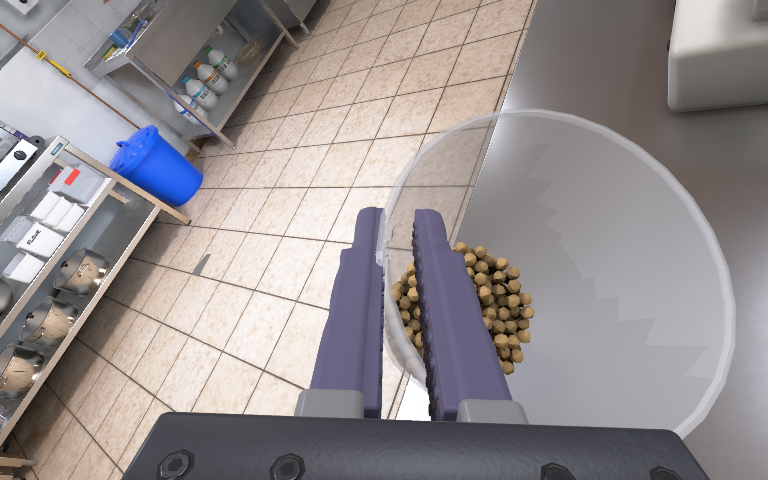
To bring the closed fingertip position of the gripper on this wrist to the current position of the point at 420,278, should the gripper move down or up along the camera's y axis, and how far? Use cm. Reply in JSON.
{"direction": "down", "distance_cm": 1.8}

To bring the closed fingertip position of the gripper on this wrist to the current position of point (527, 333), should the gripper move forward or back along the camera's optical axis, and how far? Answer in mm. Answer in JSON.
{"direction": "forward", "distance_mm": 68}

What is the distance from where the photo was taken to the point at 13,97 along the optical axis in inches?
98.05

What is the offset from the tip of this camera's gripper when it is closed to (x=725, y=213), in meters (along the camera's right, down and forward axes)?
(0.251, -0.014, 0.127)

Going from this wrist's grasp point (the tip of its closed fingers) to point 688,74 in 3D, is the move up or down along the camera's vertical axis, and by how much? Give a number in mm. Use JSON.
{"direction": "up", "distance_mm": 129}

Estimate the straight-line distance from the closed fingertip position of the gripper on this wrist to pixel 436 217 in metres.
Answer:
0.02

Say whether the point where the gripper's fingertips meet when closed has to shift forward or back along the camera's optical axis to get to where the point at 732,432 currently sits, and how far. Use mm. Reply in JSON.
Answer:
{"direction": "forward", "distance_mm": 66}

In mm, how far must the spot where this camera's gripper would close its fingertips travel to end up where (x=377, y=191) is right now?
1777

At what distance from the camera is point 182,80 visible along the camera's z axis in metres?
3.03

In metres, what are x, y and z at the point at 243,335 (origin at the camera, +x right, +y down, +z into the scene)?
(-0.680, 0.462, 1.890)

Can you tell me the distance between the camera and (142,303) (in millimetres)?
2563

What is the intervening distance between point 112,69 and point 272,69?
130.0 cm

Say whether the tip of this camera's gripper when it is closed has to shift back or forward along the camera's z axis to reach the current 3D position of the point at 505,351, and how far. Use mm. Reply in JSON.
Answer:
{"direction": "forward", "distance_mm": 65}

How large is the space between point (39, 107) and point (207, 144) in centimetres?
111.6

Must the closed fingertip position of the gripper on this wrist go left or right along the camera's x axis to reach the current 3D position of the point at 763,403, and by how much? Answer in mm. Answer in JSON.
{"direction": "right", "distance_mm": 220}

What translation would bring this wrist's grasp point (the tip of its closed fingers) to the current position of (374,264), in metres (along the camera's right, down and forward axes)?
(-0.009, 0.014, -0.046)

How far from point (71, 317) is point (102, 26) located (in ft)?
6.81

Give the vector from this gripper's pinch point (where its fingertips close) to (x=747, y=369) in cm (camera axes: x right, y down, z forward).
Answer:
(22.1, 8.7, 7.6)

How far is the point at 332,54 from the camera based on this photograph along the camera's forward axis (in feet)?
10.00

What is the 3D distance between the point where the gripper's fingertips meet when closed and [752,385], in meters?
0.25
